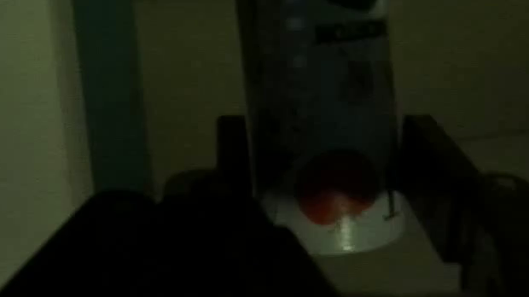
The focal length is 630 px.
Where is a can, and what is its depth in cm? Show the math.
Pixel: (311, 0)
Edges: (245, 73), (389, 59)
Apparent size = √((389 − 245)² + (73 − 59)²) = 145 px
True size ≈ 3.6 cm
Distance from the camera = focal length × true size / apparent size = 630 × 3.6 / 145 = 15.6 cm
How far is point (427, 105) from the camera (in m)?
0.600
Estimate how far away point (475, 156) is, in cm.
60.8
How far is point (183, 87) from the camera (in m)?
0.534
